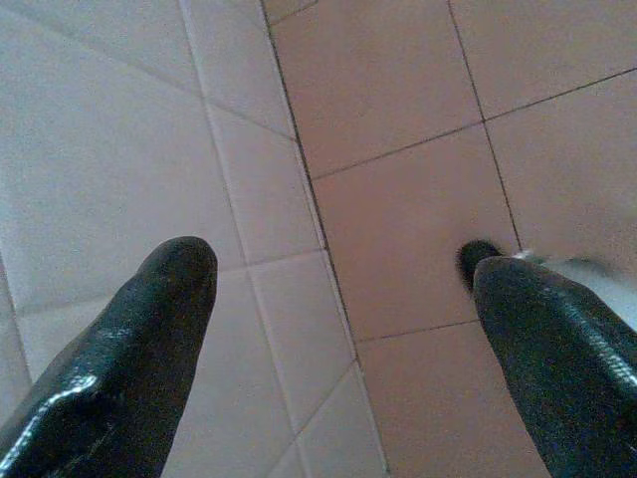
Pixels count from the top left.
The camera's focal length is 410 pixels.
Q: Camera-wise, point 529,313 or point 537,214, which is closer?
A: Point 529,313.
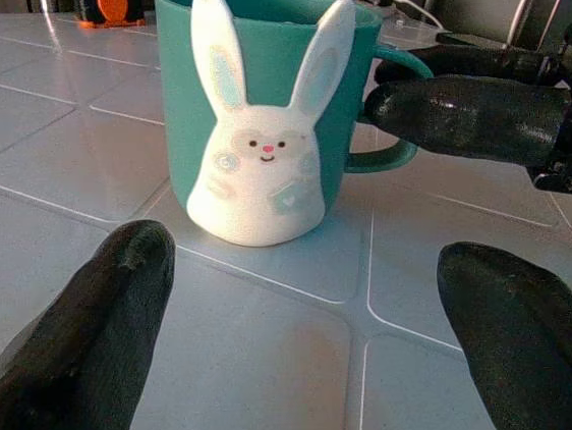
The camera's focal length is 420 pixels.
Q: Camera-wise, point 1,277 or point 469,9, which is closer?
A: Point 1,277.
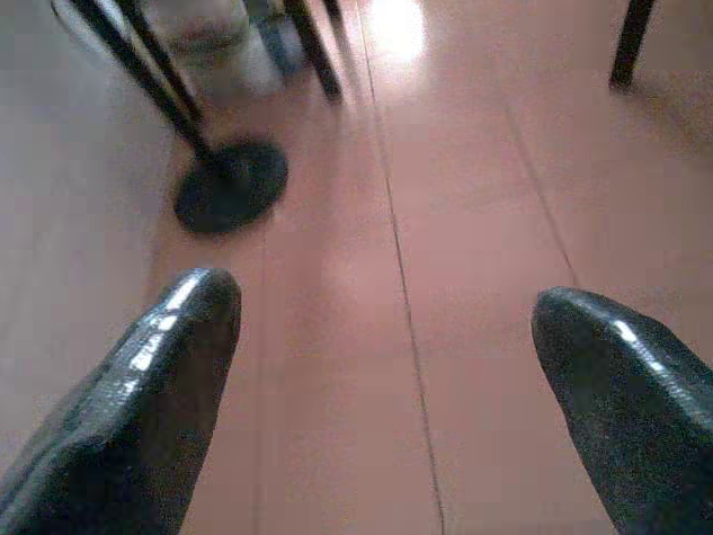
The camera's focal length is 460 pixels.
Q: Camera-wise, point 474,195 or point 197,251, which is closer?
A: Point 474,195.
